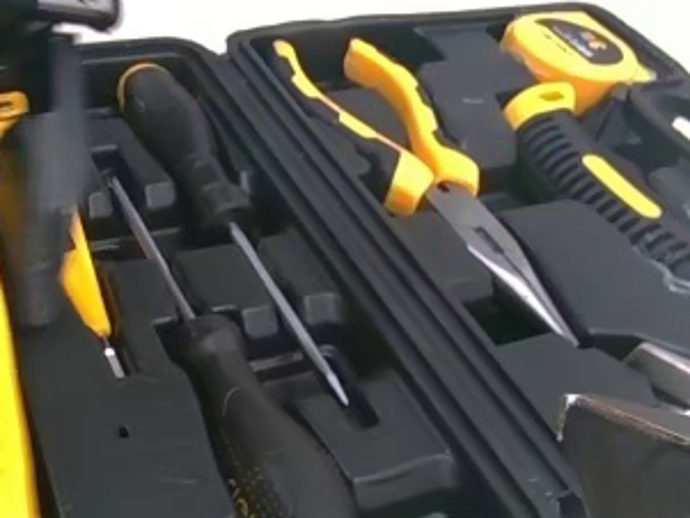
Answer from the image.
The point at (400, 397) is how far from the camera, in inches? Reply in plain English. Measured from the camera, the point at (400, 397) is 9.0 inches away.
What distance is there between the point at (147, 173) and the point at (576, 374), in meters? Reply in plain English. The direct distance between the point at (147, 173) and the point at (576, 374) works out to 0.136 meters.
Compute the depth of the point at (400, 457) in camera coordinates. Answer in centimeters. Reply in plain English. The point at (400, 457) is at a depth of 21.5 centimeters.
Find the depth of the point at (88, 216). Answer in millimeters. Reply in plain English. The z-distance from the camera to the point at (88, 216) is 255 millimeters.
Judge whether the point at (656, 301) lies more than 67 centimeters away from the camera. No
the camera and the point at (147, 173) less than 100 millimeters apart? No
